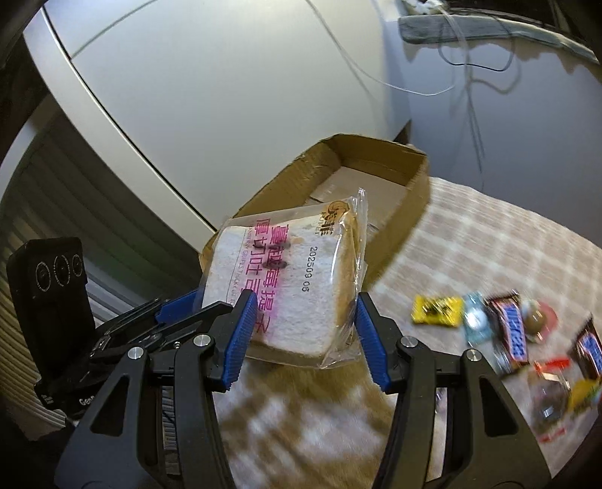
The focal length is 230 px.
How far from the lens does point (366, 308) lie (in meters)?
0.096

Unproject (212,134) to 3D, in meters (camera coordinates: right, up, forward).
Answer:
(-0.121, 0.140, 0.276)

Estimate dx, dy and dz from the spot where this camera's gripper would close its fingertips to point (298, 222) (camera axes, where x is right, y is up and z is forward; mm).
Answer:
(-3, 45, 0)

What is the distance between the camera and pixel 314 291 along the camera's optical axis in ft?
0.344

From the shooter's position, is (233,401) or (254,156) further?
(254,156)

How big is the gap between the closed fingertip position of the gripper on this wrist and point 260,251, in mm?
39

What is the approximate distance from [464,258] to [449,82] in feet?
1.705

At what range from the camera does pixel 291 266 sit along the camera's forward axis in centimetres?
12.0

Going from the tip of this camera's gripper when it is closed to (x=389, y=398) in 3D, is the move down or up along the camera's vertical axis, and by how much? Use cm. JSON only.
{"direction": "down", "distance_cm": 9.8}

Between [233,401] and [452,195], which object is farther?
[452,195]

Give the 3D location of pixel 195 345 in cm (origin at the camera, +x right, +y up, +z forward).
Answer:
(-3.7, -3.7, 6.8)

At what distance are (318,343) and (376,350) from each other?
3.0 centimetres

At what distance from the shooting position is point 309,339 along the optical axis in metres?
0.099

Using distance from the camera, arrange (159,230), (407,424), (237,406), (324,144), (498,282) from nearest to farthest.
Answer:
(407,424), (498,282), (237,406), (324,144), (159,230)

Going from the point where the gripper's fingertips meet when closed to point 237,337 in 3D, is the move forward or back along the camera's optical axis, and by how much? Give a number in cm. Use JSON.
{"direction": "back", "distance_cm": 5.0}

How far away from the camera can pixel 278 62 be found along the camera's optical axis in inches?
11.36

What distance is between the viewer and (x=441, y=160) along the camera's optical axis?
630 millimetres

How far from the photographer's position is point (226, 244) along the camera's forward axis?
15.9 centimetres

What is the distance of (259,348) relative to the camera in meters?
0.113

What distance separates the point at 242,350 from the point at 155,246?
402 mm

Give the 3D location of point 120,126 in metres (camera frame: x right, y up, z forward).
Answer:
(-0.215, 0.131, 0.188)

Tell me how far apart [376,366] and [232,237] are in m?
0.125

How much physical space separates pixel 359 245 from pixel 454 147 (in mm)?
679

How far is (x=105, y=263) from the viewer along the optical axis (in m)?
0.325

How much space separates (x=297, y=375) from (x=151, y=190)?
268mm

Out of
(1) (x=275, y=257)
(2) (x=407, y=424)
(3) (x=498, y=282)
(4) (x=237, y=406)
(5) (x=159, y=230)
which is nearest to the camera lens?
(2) (x=407, y=424)

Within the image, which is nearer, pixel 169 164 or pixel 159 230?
pixel 169 164
